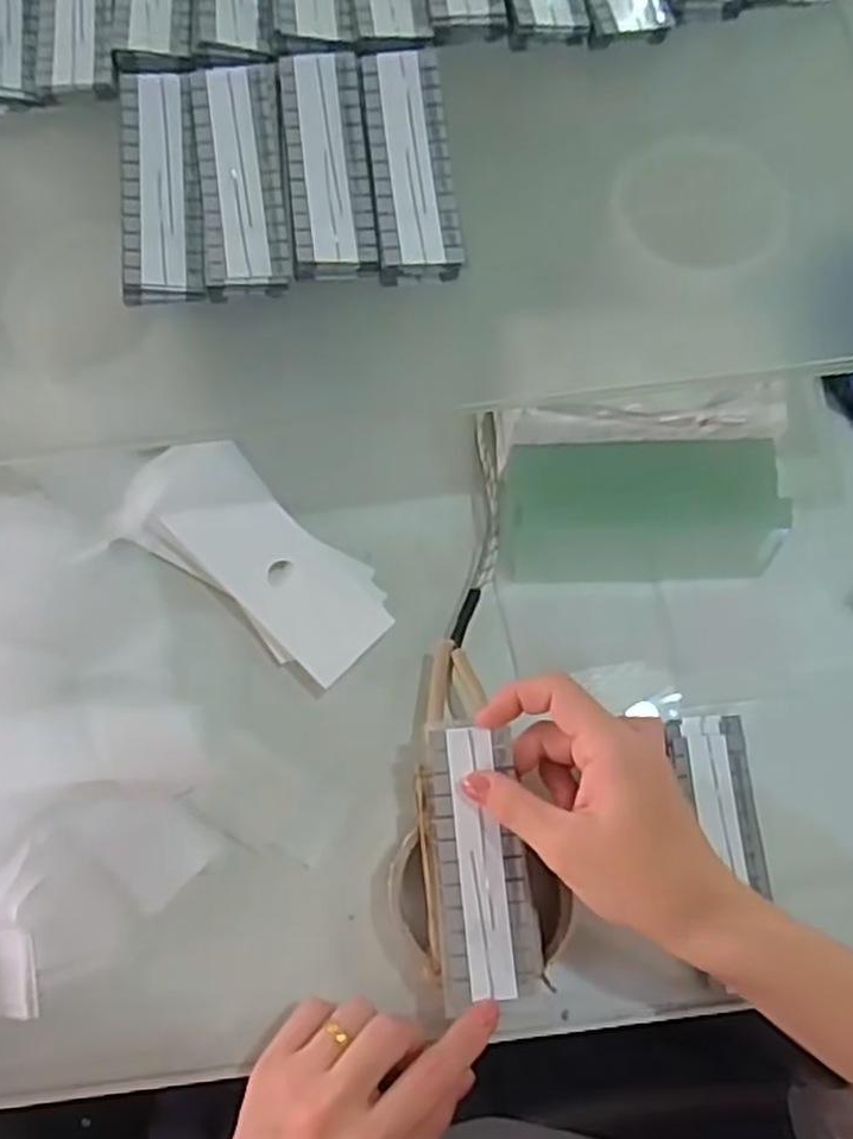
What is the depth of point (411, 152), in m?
0.421
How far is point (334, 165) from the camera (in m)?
0.422
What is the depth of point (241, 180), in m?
0.422
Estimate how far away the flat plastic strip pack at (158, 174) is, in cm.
42.6
